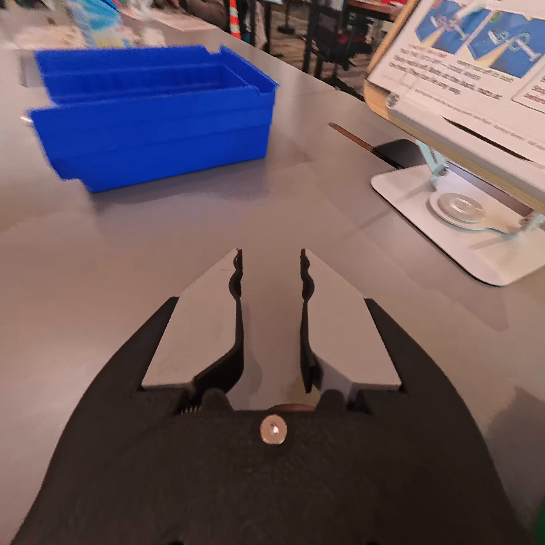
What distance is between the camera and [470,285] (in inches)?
10.26

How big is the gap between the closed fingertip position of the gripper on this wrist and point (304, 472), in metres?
0.12

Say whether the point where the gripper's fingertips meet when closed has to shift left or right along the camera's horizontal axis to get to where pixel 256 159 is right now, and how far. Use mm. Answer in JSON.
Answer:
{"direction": "left", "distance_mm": 26}

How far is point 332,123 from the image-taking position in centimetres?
49.5

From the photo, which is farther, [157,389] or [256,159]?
[256,159]

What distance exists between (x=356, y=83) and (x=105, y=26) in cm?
348.8

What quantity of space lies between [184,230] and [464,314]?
12.83 inches

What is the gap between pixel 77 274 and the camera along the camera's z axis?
0.24 meters

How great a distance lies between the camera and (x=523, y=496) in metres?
0.15

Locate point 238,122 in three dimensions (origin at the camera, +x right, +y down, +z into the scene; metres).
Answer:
(-0.048, -0.209, 0.320)

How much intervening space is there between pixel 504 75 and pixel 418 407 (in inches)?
11.58

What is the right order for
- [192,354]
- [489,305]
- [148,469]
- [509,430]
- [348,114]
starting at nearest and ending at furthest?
1. [148,469]
2. [192,354]
3. [509,430]
4. [489,305]
5. [348,114]

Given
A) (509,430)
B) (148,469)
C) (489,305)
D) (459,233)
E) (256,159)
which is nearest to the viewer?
(148,469)

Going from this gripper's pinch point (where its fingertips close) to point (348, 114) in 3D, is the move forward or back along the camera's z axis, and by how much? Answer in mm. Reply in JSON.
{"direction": "forward", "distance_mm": 377}

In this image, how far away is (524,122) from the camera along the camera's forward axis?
18.6 centimetres

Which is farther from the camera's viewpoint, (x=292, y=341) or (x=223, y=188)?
(x=223, y=188)

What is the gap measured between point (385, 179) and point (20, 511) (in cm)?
50.4

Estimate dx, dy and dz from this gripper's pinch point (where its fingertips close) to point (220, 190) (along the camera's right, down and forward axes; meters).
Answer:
(-0.075, -0.105, 0.180)

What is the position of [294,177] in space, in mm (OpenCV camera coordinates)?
(35, -152, 364)

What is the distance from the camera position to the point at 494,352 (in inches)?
8.47

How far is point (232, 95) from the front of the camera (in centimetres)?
28.6

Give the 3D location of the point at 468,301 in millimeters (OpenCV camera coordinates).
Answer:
(212, 31, 247)

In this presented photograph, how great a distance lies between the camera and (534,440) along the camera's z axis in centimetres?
17.5

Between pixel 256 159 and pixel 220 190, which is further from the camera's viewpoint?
pixel 256 159

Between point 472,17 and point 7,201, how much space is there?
0.55 metres

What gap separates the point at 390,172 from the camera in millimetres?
384

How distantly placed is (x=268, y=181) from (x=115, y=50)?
0.31 meters
